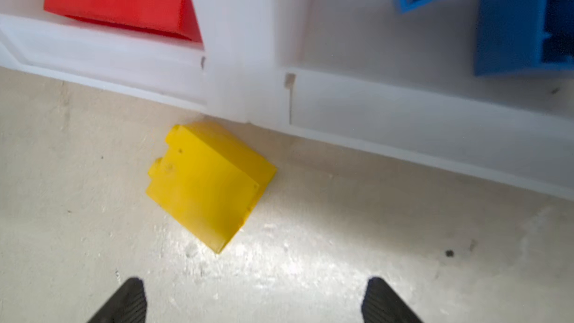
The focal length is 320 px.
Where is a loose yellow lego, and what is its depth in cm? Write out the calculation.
Location: (208, 185)
Edge pixels: (166, 152), (250, 213)
Size in the image = sqrt((250 - 166)**2 + (213 - 152)**2) = 104 px
Actual size ~ 4.0 cm
Depth = focal length * actual size / size in the image = 320 * 4.0 / 104 = 12.3 cm
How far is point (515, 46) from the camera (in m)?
0.090
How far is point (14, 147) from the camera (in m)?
0.189
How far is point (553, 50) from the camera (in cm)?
8.7
